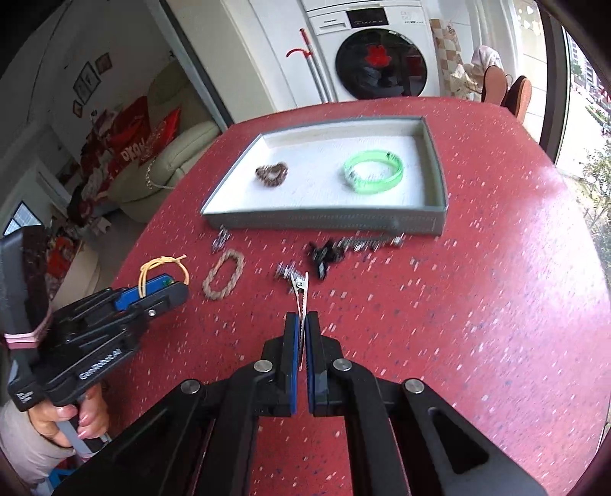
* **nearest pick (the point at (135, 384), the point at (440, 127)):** point at (135, 384)
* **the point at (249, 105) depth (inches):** 39.7
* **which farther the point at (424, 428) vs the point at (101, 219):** point at (101, 219)
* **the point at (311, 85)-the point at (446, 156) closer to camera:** point at (446, 156)
